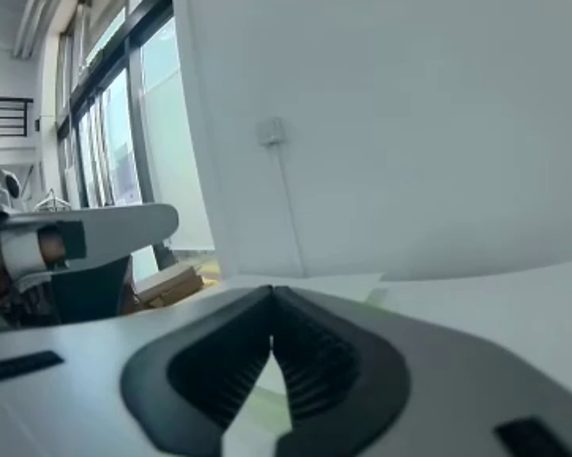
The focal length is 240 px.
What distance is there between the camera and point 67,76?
7.936 feet

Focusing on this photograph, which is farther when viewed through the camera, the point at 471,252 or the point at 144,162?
the point at 144,162

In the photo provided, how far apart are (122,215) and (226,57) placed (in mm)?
895

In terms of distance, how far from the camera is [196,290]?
971mm

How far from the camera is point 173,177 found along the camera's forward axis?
153.1 cm

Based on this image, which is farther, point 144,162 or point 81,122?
point 81,122

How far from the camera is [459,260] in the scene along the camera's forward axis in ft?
1.921

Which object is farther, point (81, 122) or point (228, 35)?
point (81, 122)

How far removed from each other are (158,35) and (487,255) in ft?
7.706

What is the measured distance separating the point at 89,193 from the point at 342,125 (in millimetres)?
2931

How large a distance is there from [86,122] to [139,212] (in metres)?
3.163

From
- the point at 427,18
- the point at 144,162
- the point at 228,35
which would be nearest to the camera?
the point at 427,18

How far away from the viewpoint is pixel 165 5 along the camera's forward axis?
3.781ft

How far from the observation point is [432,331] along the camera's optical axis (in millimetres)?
76

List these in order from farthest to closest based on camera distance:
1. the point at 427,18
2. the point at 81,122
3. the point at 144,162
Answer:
the point at 81,122 > the point at 144,162 > the point at 427,18

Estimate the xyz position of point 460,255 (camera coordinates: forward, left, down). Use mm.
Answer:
(580, -469, 93)

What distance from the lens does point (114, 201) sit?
198.3cm

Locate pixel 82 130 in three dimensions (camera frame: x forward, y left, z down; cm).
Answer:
(215.6, 248.3, -105.3)

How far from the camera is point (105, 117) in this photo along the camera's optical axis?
1.847 metres

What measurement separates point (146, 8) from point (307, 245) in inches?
84.18

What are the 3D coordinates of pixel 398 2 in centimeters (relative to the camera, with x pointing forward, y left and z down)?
(44.1, -33.6, -61.2)

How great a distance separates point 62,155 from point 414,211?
14.457 feet

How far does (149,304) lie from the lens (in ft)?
2.740
